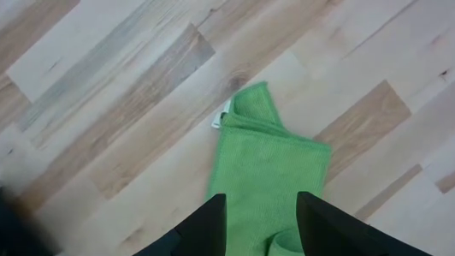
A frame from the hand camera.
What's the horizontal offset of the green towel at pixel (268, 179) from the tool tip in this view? right 2.3 cm
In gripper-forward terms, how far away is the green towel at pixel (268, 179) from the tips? 15.6 cm
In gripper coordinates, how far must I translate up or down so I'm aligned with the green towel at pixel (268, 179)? down 6.0 cm
